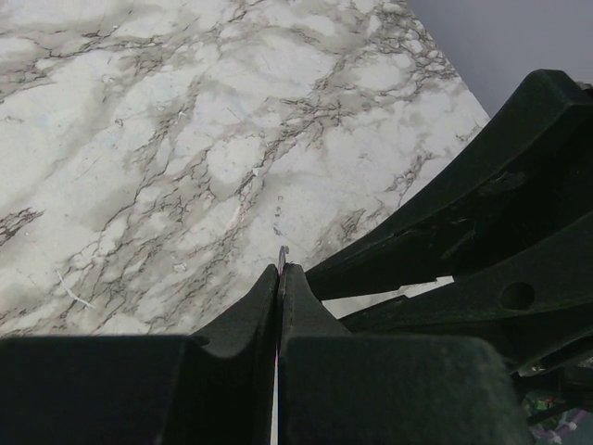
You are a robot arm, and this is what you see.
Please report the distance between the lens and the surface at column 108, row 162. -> about 0.32 meters
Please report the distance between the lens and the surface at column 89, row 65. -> about 0.33 meters
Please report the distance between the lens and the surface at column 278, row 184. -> about 0.38 meters
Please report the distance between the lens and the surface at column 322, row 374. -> about 0.03 meters
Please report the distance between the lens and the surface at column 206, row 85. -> about 0.38 meters
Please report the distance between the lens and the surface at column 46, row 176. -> about 0.30 meters
